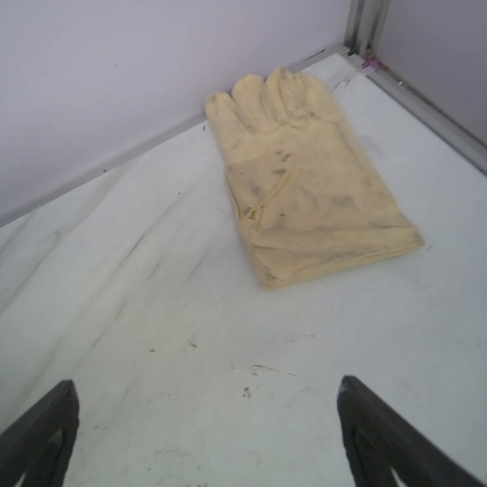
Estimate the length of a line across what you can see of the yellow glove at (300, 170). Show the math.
Physical size ≈ 13.5 cm
Endpoints: (228, 191), (365, 153)
Size in the image = √((365 − 228)² + (191 − 153)²) = 142 px
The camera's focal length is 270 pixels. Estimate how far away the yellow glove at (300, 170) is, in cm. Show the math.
Distance = focal length × physical size / size in the image = 270 × 13.5 / 142 = 25.7 cm
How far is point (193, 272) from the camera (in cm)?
25.9
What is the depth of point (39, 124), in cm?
30.6
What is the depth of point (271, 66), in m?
0.36
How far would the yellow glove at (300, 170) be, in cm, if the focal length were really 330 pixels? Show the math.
Distance = focal length × physical size / size in the image = 330 × 13.5 / 142 = 31.4 cm
